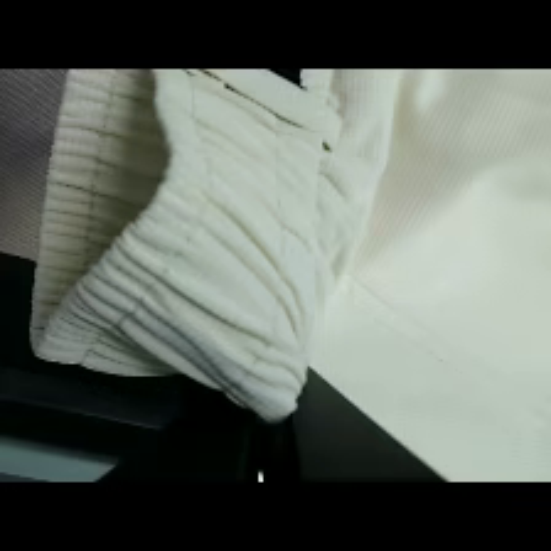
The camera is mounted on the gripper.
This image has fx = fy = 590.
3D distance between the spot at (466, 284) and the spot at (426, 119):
0.063 metres
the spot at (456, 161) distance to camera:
0.206 metres
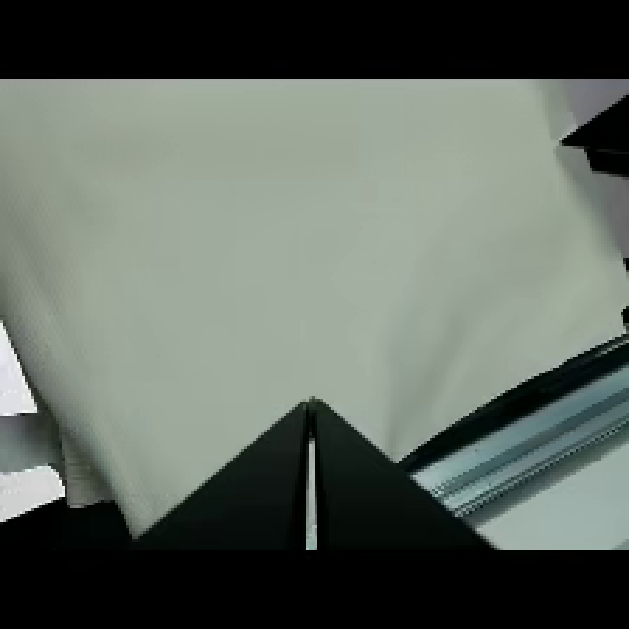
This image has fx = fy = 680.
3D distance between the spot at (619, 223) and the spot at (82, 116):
0.334 metres
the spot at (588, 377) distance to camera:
0.439 metres
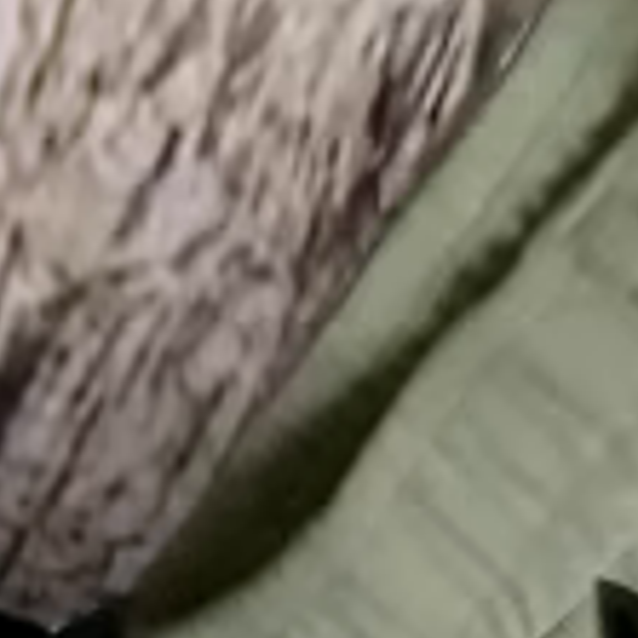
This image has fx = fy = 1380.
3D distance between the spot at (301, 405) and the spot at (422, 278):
0.030 metres
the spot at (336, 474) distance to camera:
0.240 metres
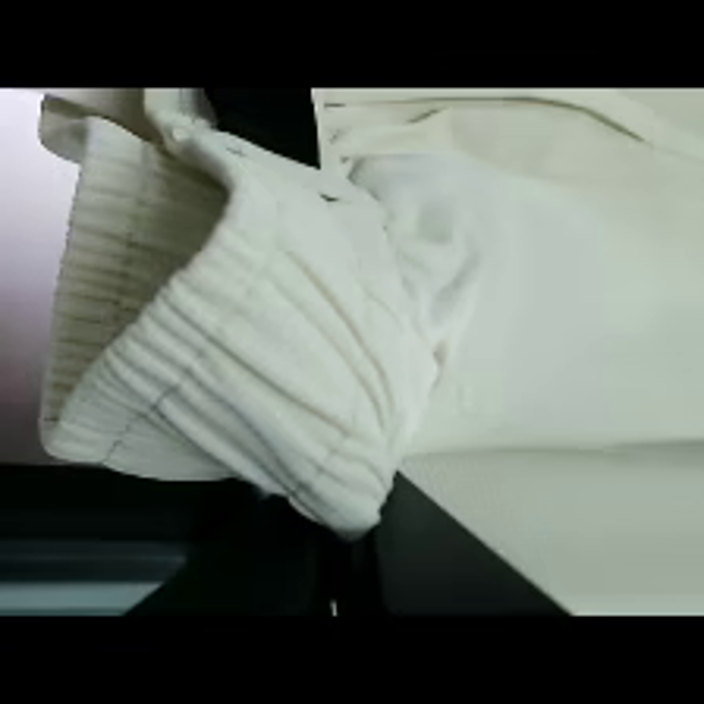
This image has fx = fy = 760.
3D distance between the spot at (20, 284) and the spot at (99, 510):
0.118 metres
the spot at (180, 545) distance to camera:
0.374 metres
